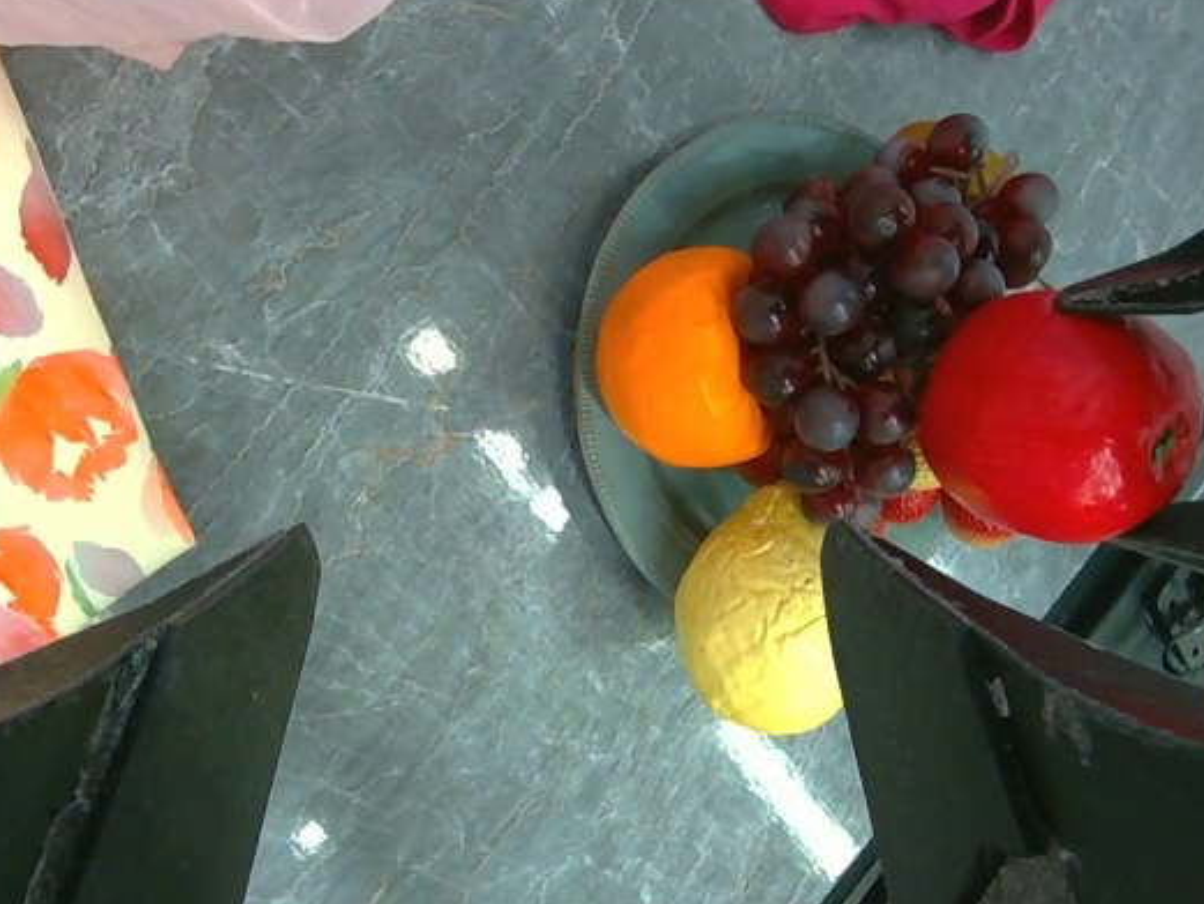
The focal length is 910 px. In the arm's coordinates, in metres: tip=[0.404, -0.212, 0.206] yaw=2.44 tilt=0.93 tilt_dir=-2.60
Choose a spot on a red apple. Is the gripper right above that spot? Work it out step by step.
Red apple: at (1059, 419)
Going straight down, the gripper lands at: (359, 476)
Error right in the image: about 0.168 m
Error up in the image: about 0.019 m
Image right, in the arm's axes = (cos(yaw), sin(yaw)) = (cos(2.44), sin(2.44)) = (-0.764, 0.645)
Image up, in the arm's axes = (-sin(yaw), cos(yaw)) = (-0.645, -0.764)
Move = error right * image right + error up * image up = 0.168 * (-0.764, 0.645) + 0.019 * (-0.645, -0.764) = (-0.141, 0.094) m
New position = tip + move = (0.404, -0.212) + (-0.141, 0.094) = (0.263, -0.118) m
Length of the move = sqrt((-0.141)^2 + 0.094^2) = 0.169 m
Lined up (within 0.02 m)? 0.169 >= 0.02, so no
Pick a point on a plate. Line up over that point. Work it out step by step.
Plate: at (719, 188)
Going straight down, the gripper lands at: (359, 476)
Error right in the image: about 0.143 m
Error up in the image: about 0.113 m
Image right, in the arm's axes = (cos(yaw), sin(yaw)) = (cos(2.44), sin(2.44)) = (-0.764, 0.645)
Image up, in the arm's axes = (-sin(yaw), cos(yaw)) = (-0.645, -0.764)
Move = error right * image right + error up * image up = 0.143 * (-0.764, 0.645) + 0.113 * (-0.645, -0.764) = (-0.182, 0.006) m
New position = tip + move = (0.404, -0.212) + (-0.182, 0.006) = (0.222, -0.206) m
Length of the move = sqrt((-0.182)^2 + 0.006^2) = 0.182 m
Lined up already (within 0.02 m)? 0.182 >= 0.02, so no
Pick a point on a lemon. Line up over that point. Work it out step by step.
Lemon: at (752, 602)
Going straight down, the gripper lands at: (359, 476)
Error right in the image: about 0.122 m
Error up in the image: about -0.044 m
Image right, in the arm's axes = (cos(yaw), sin(yaw)) = (cos(2.44), sin(2.44)) = (-0.764, 0.645)
Image up, in the arm's axes = (-sin(yaw), cos(yaw)) = (-0.645, -0.764)
Move = error right * image right + error up * image up = 0.122 * (-0.764, 0.645) + (-0.044) * (-0.645, -0.764) = (-0.065, 0.112) m
New position = tip + move = (0.404, -0.212) + (-0.065, 0.112) = (0.339, -0.100) m
Length of the move = sqrt((-0.065)^2 + 0.112^2) = 0.129 m
Lined up already (within 0.02 m)? 0.129 >= 0.02, so no
